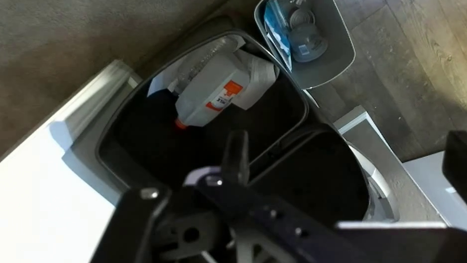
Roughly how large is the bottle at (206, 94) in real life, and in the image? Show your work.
True size ≈ 25.9 cm
Edges: (176, 125), (239, 61)
Apparent size = √((239 - 176)² + (125 - 61)²) = 90 px
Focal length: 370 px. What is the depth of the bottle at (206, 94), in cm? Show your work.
Depth = focal length × true size / apparent size = 370 × 25.9 / 90 = 106.5 cm
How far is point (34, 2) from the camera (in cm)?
109.4
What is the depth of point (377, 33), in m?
1.29
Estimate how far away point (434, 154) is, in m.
1.52
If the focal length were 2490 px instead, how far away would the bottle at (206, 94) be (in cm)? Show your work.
Depth = focal length × true size / apparent size = 2490 × 25.9 / 90 = 716.6 cm
